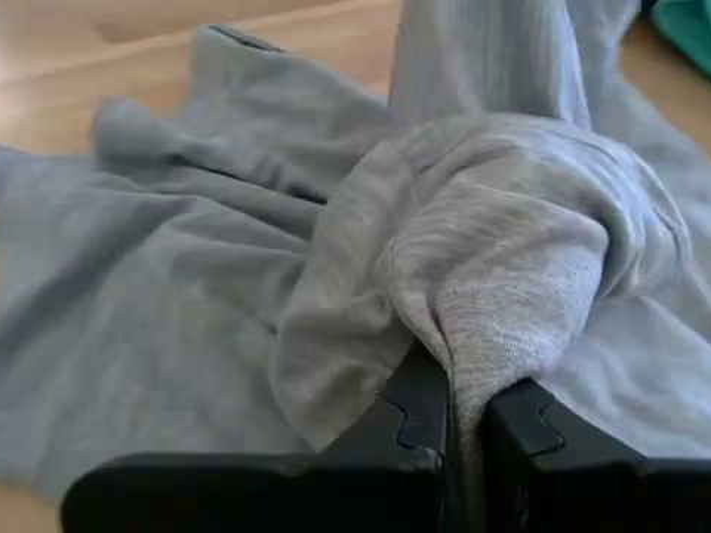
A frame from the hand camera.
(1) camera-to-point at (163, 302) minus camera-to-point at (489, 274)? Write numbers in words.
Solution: Three inches
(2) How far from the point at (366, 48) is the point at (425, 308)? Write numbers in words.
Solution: Eleven inches
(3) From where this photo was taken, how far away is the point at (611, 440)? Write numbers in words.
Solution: Two inches
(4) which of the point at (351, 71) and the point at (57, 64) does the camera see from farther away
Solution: The point at (351, 71)
